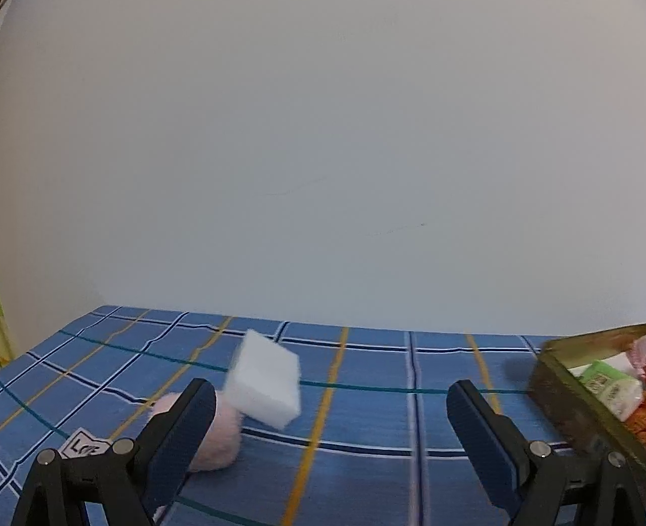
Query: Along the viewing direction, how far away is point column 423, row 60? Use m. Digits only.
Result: 0.276
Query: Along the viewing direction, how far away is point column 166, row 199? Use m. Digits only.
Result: 0.377
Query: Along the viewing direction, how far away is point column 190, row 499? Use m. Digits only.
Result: 0.138
